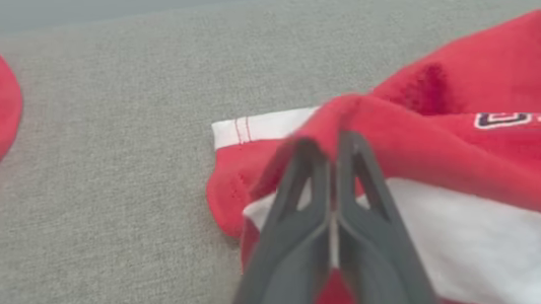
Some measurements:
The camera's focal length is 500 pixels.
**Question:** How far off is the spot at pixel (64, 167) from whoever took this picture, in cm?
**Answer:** 23.9

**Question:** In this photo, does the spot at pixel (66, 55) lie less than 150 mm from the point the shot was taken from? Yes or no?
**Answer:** no

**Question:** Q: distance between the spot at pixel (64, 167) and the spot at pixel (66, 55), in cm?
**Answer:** 9.8

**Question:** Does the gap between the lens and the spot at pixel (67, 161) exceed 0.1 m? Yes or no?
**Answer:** yes

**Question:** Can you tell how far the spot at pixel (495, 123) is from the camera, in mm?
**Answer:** 132

